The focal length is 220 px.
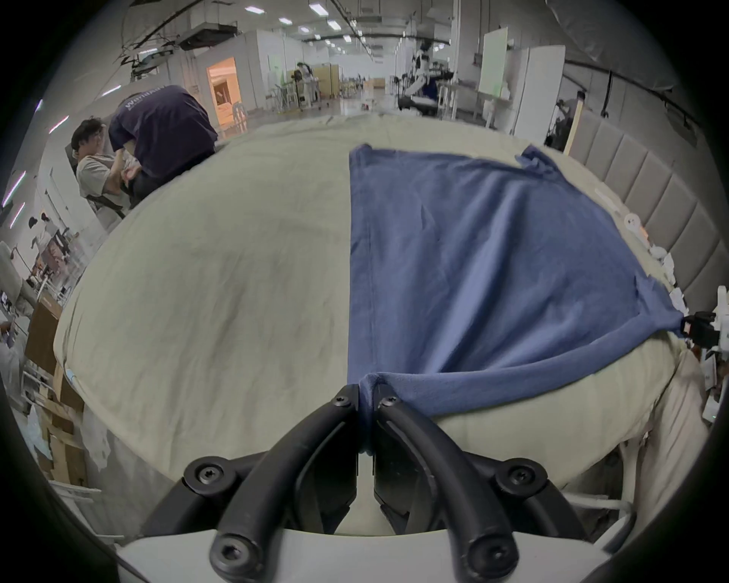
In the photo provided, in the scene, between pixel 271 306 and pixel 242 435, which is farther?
pixel 271 306

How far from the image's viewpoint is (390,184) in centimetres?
29.4

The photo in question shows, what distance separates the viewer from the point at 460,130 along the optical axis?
0.59 metres

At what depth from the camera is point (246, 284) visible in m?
0.19

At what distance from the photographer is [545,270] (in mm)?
192

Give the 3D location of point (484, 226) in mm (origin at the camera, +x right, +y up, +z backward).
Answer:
(147, 82, -233)

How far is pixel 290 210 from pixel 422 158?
27.5 cm

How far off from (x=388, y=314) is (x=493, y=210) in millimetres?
226

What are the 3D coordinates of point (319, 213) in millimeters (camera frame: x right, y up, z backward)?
(-56, 98, -254)

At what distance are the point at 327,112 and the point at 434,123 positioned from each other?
4099mm

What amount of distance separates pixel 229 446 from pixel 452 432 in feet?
0.51

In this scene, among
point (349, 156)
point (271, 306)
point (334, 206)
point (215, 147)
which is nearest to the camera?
point (271, 306)

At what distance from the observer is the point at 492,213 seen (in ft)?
0.82

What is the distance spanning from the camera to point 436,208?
0.26 metres

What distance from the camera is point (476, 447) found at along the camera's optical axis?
0.11 m

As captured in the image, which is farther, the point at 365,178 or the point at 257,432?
the point at 365,178

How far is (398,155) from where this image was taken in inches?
14.19

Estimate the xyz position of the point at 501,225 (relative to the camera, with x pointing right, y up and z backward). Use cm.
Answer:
(17.0, 8.4, -22.7)

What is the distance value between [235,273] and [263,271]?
35 mm

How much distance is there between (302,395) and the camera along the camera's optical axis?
5.26 inches

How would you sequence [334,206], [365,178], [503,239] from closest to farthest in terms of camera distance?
1. [503,239]
2. [334,206]
3. [365,178]

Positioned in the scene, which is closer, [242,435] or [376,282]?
[242,435]
